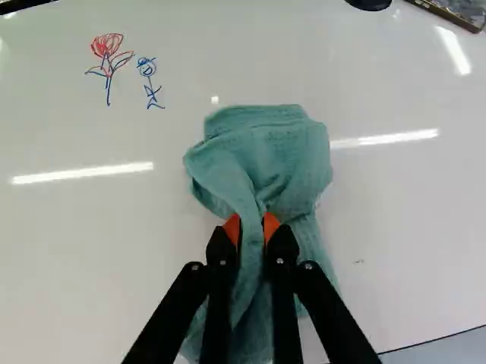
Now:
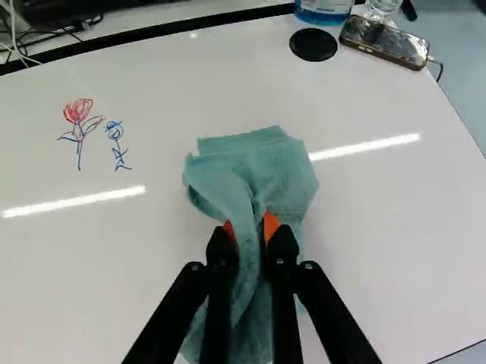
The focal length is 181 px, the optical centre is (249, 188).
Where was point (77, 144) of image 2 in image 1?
[106, 79]
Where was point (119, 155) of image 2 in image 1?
[151, 93]
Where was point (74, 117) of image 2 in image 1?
[102, 52]
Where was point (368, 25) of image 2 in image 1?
out of view
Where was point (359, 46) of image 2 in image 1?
[415, 0]
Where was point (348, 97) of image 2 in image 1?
[403, 50]
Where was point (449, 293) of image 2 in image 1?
out of view
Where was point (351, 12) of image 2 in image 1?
out of view
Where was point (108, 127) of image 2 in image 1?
[139, 63]
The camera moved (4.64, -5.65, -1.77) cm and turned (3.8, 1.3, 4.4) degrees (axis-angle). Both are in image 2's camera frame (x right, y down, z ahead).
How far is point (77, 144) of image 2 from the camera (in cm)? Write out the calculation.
Match in image 1: (106, 79)
Lens distortion: small
Without the rotation = (106, 79) rotated by (-3.8, -1.3, -4.4) degrees = (97, 104)
Parallax in y = 104 − 144 = -40 px
Pixels from centre = 104 − 188 = -84 px
Depth = (focal length × move down − pixels from centre × move ahead) ÷ parallax = (181 × (-5.65) − (-84) × (-1.77)) ÷ (-40) = (-1022.65 − 148.68) ÷ (-40) = -1171.33 ÷ (-40) = 29.3 cm
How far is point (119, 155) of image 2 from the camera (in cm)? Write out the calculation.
Match in image 1: (151, 93)
Lens distortion: small
Without the rotation = (151, 93) rotated by (-3.8, -1.3, -4.4) degrees = (142, 114)
Parallax in y = 114 − 155 = -41 px
Pixels from centre = 114 − 188 = -74 px
Depth = (focal length × move down − pixels from centre × move ahead) ÷ parallax = (181 × (-5.65) − (-74) × (-1.77)) ÷ (-41) = (-1022.65 − 130.98) ÷ (-41) = -1153.63 ÷ (-41) = 28.1 cm
